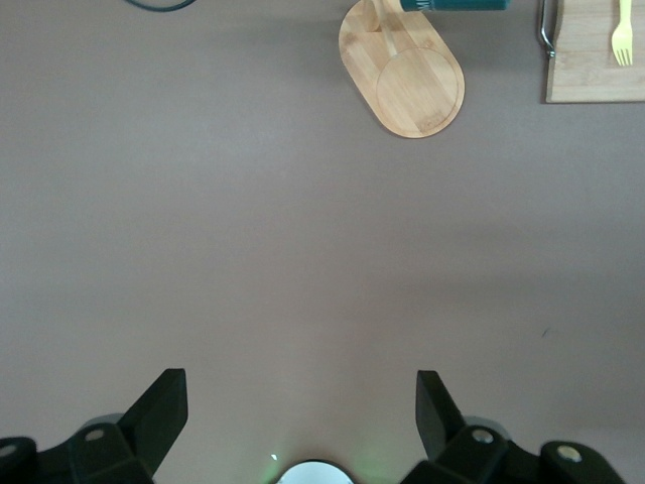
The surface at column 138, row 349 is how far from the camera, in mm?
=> 690 mm
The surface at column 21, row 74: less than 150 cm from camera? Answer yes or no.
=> Yes
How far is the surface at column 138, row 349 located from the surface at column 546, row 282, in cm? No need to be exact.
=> 70 cm
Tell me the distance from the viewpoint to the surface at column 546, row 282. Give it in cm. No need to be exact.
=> 62 cm
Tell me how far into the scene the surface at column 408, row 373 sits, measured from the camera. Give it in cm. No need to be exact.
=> 66 cm
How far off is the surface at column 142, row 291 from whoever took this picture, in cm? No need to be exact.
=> 67 cm
